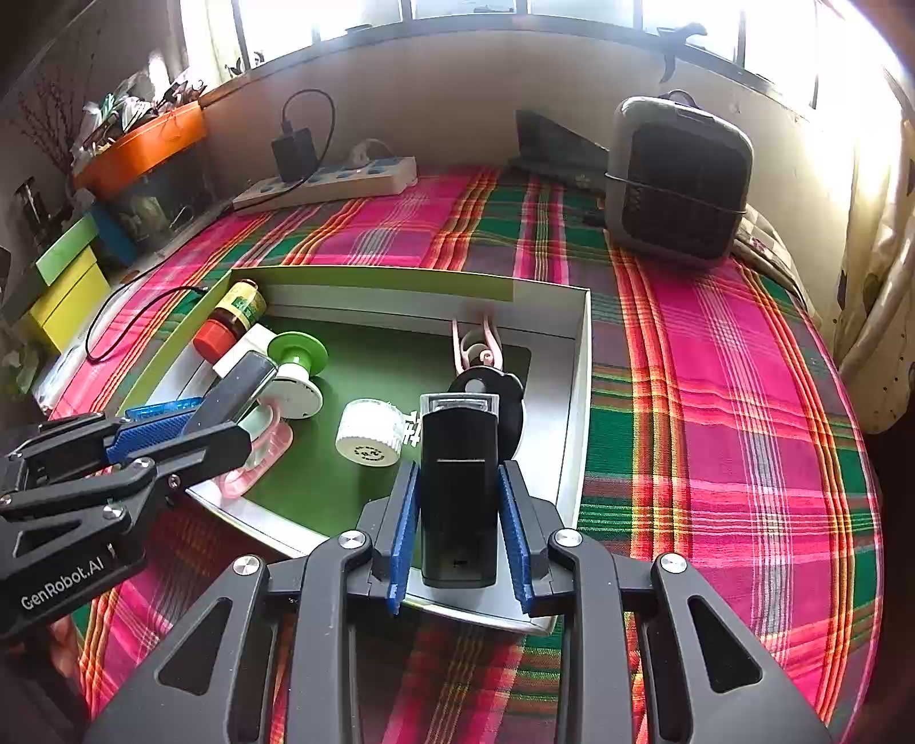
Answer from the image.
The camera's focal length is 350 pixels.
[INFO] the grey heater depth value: 7.3 inches
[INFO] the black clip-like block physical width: 1.0 inches
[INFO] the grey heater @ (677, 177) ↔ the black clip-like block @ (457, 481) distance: 10.1 inches
